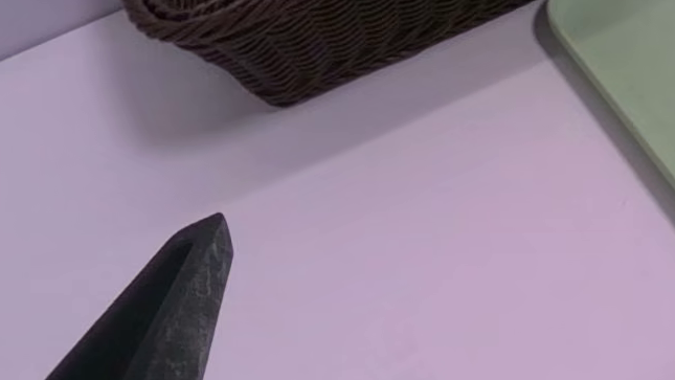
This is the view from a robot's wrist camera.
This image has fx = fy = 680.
The point at x=600, y=17 and the point at x=221, y=3 differ in depth, and the closer of them is the point at x=221, y=3.
Checking the point at x=166, y=202 against the point at x=276, y=338, the one with less depth is the point at x=276, y=338.
The point at x=231, y=317 has a depth from the camera of 34.6 centimetres.
Of the point at x=356, y=3 and the point at x=61, y=97, the one nearer the lens is the point at x=356, y=3.
Measured point to point, the point at x=166, y=202 and the point at x=276, y=338 are 12.0 centimetres apart.
Measured in 3D, the distance from the point at x=600, y=17 to the point at x=231, y=317 is 26.5 centimetres.
